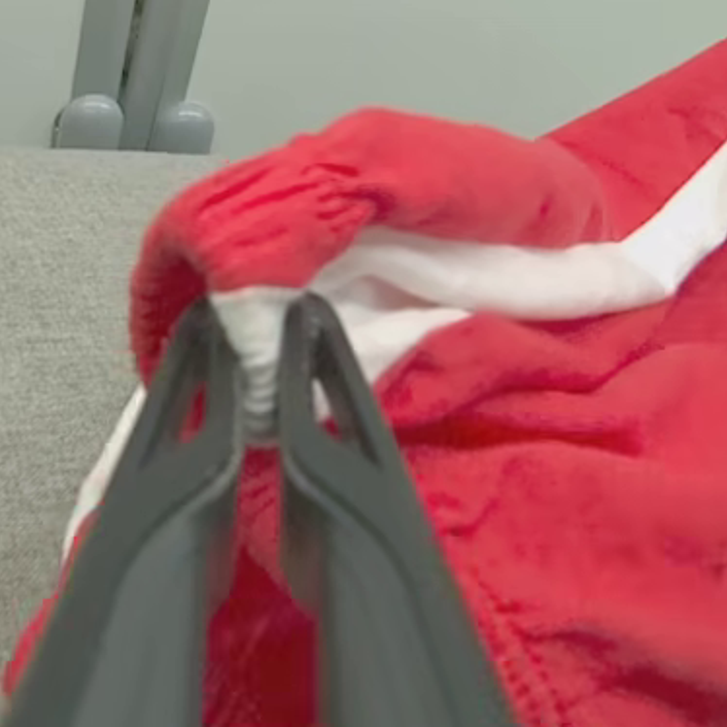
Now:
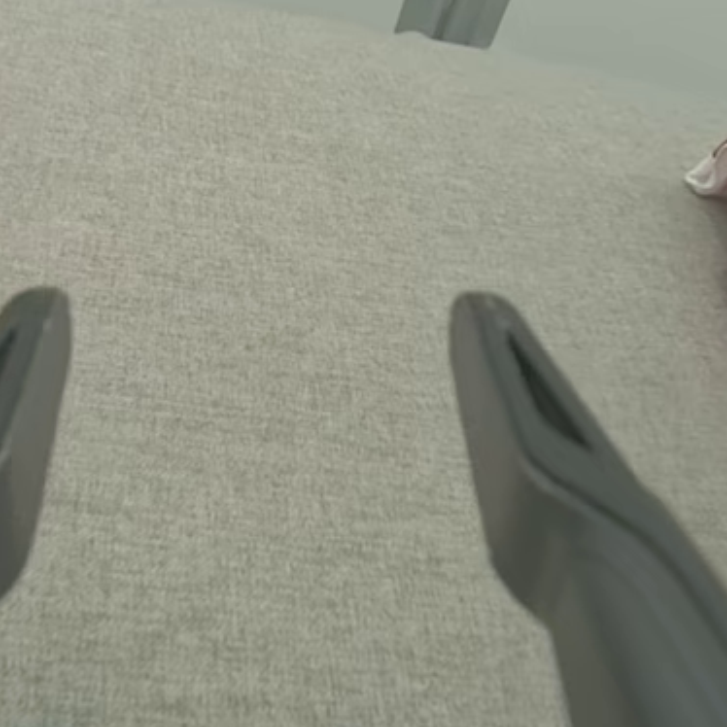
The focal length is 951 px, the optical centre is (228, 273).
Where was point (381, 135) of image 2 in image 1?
[21, 394]
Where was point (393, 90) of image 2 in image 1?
[39, 288]
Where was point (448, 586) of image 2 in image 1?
out of view
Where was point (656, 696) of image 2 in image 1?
on the gripper
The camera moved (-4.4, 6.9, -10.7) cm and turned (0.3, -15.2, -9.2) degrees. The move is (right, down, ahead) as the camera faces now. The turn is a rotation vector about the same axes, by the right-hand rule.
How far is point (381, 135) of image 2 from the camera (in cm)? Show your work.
Same point in image 1: (21, 394)
Lens distortion: small
Corrected for the turn = (21, 394) rotated by (-0.3, 15.2, 9.2) degrees = (259, 382)
Disparity in y = 382 - 135 = 247 px
Pixels from centre = 382 - 273 = 109 px
Depth = (focal length * move down - pixels from centre * move ahead) / disparity = (951 * 6.9 - 109 * (-10.7)) / 247 = (6561.9 - (-1166.3)) / 247 = 7728.2 / 247 = 31.3 cm
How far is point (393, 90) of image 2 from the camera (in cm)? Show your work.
Same point in image 1: (39, 288)
Lens distortion: small
Corrected for the turn = (39, 288) rotated by (-0.3, 15.2, 9.2) degrees = (292, 283)
Disparity in y = 283 - 90 = 193 px
Pixels from centre = 283 - 273 = 10 px
Depth = (focal length * move down - pixels from centre * move ahead) / disparity = (951 * 6.9 - 10 * (-10.7)) / 193 = (6561.9 - (-107)) / 193 = 6668.9 / 193 = 34.6 cm
